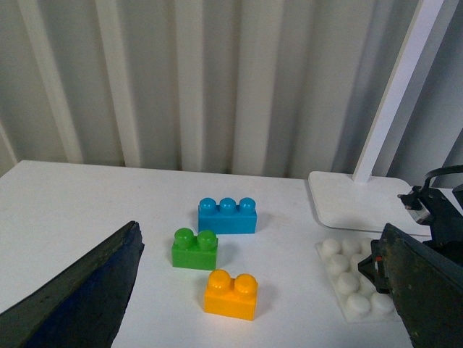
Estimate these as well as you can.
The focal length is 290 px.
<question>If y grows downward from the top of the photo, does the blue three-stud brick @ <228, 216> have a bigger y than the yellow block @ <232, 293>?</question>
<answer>no</answer>
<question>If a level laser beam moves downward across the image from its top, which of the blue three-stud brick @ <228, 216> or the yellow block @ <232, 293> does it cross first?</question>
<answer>the blue three-stud brick</answer>
